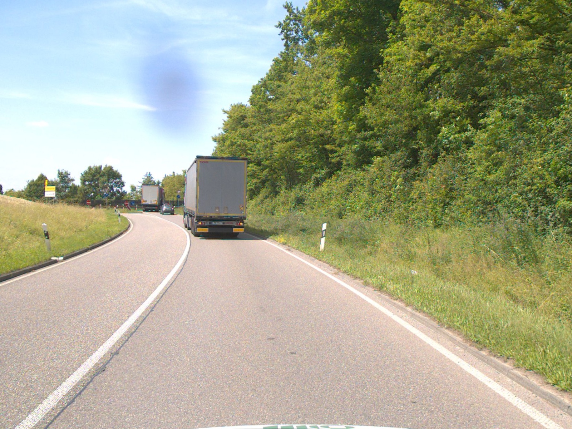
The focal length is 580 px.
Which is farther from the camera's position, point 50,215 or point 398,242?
point 50,215

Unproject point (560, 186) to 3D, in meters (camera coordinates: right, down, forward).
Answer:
(5.42, -0.53, 11.49)

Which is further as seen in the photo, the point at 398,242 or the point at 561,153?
the point at 398,242

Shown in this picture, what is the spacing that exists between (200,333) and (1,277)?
7.47 m

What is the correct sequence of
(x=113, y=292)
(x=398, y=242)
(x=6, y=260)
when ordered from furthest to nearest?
(x=398, y=242) → (x=6, y=260) → (x=113, y=292)

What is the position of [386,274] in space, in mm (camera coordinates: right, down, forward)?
(2066, 1165, 11906)

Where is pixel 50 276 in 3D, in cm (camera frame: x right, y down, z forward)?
(-554, 139, 1351)

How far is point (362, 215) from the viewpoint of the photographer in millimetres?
25953

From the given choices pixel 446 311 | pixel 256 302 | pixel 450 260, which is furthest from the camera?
pixel 450 260

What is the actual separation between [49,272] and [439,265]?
9350mm

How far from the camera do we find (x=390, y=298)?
9.79m

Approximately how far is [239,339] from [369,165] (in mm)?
23438

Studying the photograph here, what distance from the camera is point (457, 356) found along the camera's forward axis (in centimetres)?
616

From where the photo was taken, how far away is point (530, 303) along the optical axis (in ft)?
29.9

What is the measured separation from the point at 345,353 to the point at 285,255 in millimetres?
13211

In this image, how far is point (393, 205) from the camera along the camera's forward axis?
22.9m

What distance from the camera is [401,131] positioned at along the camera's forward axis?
23.2 m

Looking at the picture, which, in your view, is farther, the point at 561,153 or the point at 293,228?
the point at 293,228

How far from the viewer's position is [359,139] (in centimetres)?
2891

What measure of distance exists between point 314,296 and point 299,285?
5.36ft

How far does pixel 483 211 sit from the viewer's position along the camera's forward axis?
1523 cm

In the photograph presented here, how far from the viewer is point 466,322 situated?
7239 mm

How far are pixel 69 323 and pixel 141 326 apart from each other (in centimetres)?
105
